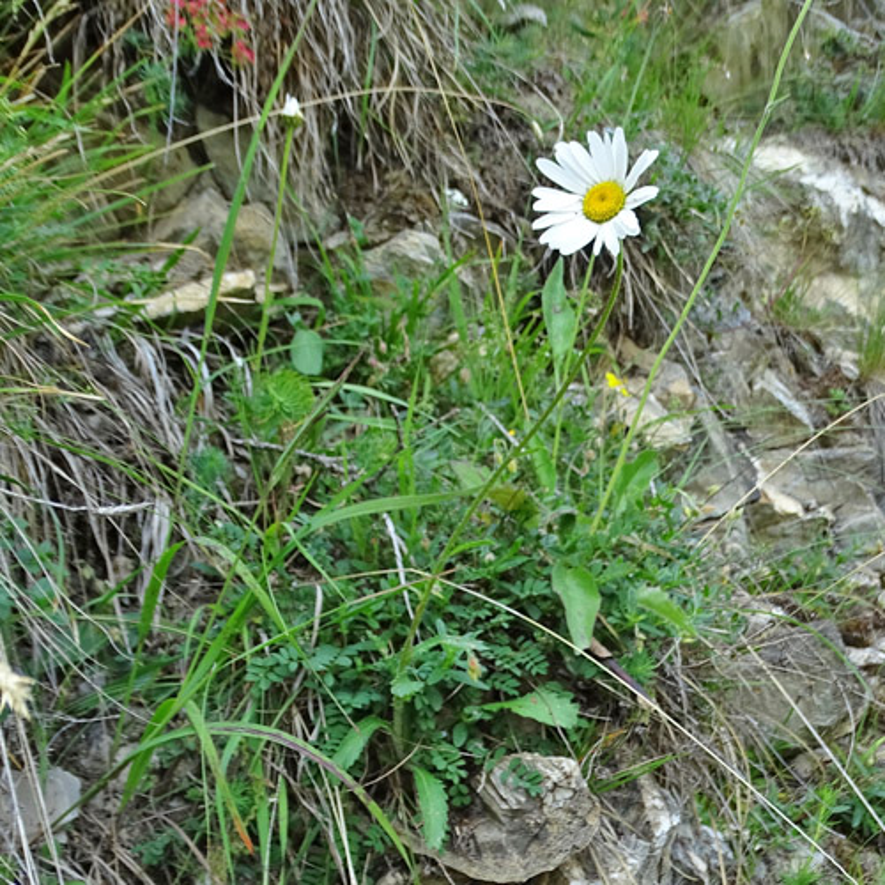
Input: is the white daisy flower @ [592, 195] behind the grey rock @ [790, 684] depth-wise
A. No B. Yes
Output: A
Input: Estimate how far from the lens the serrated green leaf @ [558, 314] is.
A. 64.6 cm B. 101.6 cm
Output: A
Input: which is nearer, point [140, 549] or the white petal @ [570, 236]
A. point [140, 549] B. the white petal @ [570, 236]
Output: B
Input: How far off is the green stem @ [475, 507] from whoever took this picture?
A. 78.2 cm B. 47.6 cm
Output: B
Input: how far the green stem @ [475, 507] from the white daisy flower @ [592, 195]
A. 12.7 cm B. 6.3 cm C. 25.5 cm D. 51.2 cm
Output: A
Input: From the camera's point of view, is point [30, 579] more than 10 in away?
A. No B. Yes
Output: B
